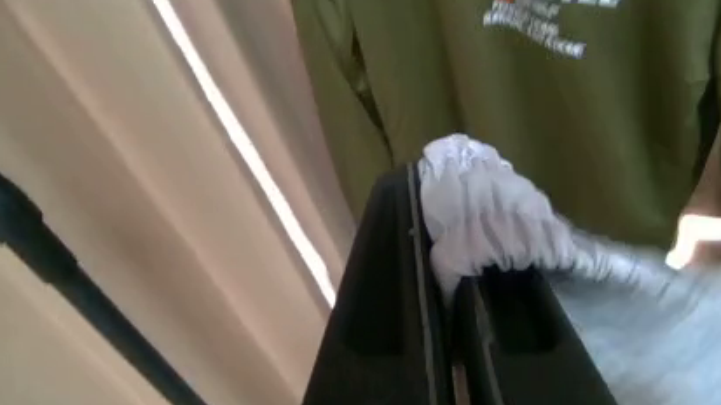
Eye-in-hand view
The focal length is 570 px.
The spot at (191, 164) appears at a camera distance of 24.7in.
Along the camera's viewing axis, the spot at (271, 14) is 23.0in out.
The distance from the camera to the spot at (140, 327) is 27.2in.
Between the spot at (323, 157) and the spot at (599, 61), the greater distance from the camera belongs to the spot at (323, 157).
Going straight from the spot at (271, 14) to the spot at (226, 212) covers 9.0in.
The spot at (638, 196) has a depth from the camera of 21.6in.
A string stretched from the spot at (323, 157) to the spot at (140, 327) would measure 11.7in.
